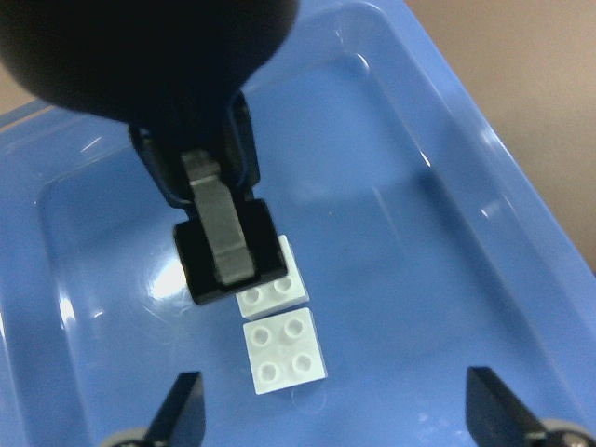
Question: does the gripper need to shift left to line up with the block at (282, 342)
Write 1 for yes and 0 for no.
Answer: 1

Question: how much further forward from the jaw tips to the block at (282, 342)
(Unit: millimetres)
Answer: 33

